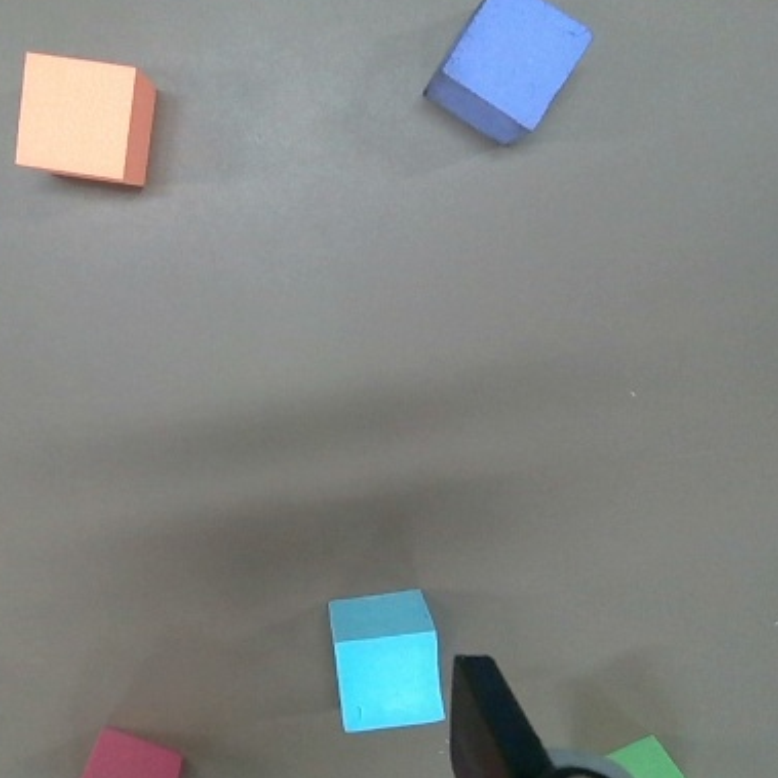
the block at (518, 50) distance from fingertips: 0.371 metres
